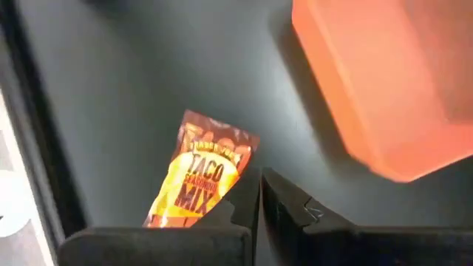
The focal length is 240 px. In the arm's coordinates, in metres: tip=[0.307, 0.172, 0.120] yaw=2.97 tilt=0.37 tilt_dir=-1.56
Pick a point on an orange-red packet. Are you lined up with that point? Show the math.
Orange-red packet: at (198, 177)
Spot straight below the gripper: (258, 156)
Offset right in the picture ≈ -0.056 m
Offset up in the picture ≈ -0.020 m
Picture right, in the arm's axes = (cos(yaw), sin(yaw)) = (cos(2.97), sin(2.97)) = (-0.985, 0.171)
Picture up, in the arm's axes = (-sin(yaw), cos(yaw)) = (-0.171, -0.985)
Move = offset right × picture right + offset up × picture up = -0.056 × (-0.985, 0.171) + (-0.020) × (-0.171, -0.985) = (0.059, 0.010) m
Target = tip + move = (0.307, 0.172) + (0.059, 0.010) = (0.366, 0.182) m
Length of the move = √(0.059² + 0.010²) = 0.060 m
Lined up (within 0.02 m)? 0.060 ≥ 0.02, so no
